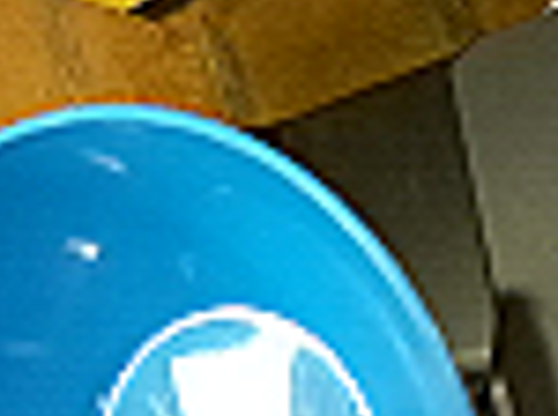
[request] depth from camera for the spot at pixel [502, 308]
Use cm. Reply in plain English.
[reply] Along the camera's viewing axis, the spot at pixel [502, 308] is 42.2 centimeters out.
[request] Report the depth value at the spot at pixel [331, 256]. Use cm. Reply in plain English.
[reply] In camera coordinates, the spot at pixel [331, 256] has a depth of 15.6 centimeters.
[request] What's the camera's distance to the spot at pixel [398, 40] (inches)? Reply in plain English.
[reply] The depth of the spot at pixel [398, 40] is 30.7 inches.
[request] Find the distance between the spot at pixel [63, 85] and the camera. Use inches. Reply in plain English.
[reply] The distance between the lens and the spot at pixel [63, 85] is 44.1 inches.
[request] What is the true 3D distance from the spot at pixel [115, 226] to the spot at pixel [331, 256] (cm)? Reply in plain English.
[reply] The spot at pixel [331, 256] lies at a distance from the spot at pixel [115, 226] of about 6.3 centimeters.
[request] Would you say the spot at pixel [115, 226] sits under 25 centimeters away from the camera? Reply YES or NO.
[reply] YES
